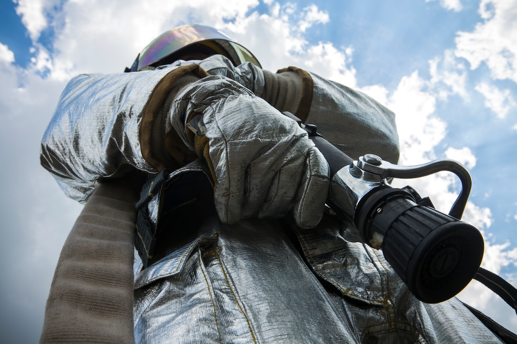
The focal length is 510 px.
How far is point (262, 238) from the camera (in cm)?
67.8
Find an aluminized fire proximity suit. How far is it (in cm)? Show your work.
Position in the image: (246, 207)
Edge pixels: (69, 83), (497, 340)
Apparent size = sqrt((497 - 69)**2 + (340 - 83)**2) = 499 px
True size ~ 64.8 cm
Depth = focal length * true size / apparent size = 510 * 64.8 / 499 = 66.2 cm
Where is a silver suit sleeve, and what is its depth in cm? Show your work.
Position in the image: (97, 129)
Edge pixels: (60, 185), (138, 71)
Apparent size = sqrt((138 - 60)**2 + (185 - 71)**2) = 138 px
True size ~ 20.9 cm
Depth = focal length * true size / apparent size = 510 * 20.9 / 138 = 77.2 cm
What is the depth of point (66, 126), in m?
0.799
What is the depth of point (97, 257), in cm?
62.5
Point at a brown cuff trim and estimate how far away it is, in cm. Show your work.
Position in the image: (155, 114)
Edge pixels: (148, 162), (177, 68)
Apparent size = sqrt((177 - 148)**2 + (162 - 68)**2) = 98 px
True size ~ 13.6 cm
Depth = focal length * true size / apparent size = 510 * 13.6 / 98 = 70.8 cm
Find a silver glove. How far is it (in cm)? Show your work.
Position in the image: (252, 153)
Edge pixels: (184, 89), (319, 218)
Apparent size = sqrt((319 - 184)**2 + (218 - 89)**2) = 187 px
True size ~ 22.9 cm
Depth = focal length * true size / apparent size = 510 * 22.9 / 187 = 62.5 cm
